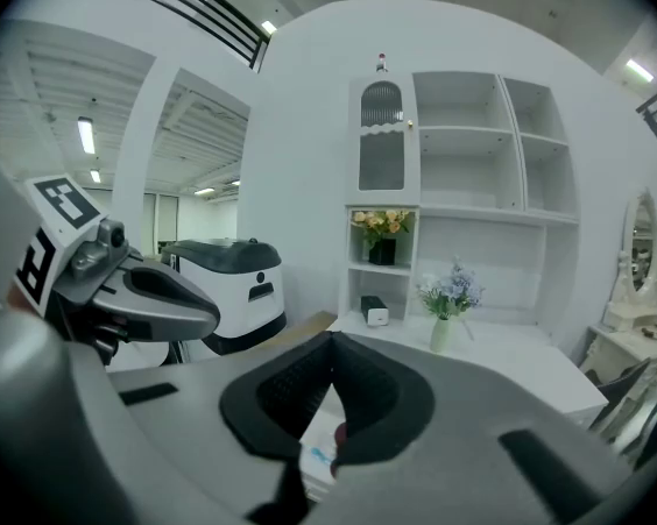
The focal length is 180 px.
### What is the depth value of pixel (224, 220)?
4922 mm.

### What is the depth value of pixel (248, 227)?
1373 mm.

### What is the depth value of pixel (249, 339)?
771 mm.

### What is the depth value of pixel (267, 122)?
1166 mm.

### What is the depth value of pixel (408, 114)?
520 mm.

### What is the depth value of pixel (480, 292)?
410 mm.

